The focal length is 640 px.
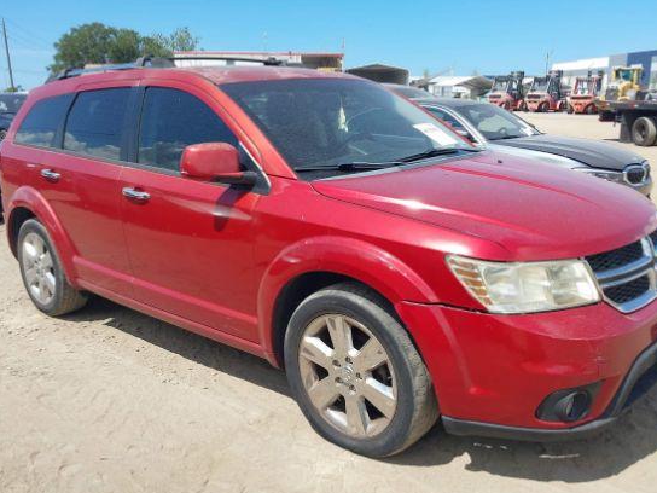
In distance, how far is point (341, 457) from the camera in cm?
300

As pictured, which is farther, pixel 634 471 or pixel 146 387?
pixel 146 387

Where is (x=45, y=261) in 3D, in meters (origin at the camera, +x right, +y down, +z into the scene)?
(-2.13, 0.11, 4.87)

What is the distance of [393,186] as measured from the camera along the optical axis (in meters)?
2.97

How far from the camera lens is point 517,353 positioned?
7.97 ft

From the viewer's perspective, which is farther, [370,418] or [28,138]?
[28,138]

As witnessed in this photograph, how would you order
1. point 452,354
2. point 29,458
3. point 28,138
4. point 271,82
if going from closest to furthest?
1. point 452,354
2. point 29,458
3. point 271,82
4. point 28,138

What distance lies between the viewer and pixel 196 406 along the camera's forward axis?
353 centimetres

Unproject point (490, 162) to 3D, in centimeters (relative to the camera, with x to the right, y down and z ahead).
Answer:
(94, -48, 365)

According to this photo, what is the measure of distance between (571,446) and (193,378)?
216cm

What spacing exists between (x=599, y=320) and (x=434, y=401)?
76 centimetres

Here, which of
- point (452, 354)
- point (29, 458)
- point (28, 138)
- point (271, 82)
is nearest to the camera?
point (452, 354)

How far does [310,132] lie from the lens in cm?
343

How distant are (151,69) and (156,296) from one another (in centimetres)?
141

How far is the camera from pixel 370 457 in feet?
9.66

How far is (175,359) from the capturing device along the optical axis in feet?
13.6

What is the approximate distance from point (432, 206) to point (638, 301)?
0.97 metres

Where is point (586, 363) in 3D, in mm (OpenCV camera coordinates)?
(992, 448, 2427)

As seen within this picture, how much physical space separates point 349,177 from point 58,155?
96.2 inches

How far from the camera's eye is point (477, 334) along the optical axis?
2480 mm

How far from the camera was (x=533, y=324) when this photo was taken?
2.43 meters

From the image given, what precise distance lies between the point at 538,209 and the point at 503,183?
1.29 feet

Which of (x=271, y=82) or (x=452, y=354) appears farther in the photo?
(x=271, y=82)
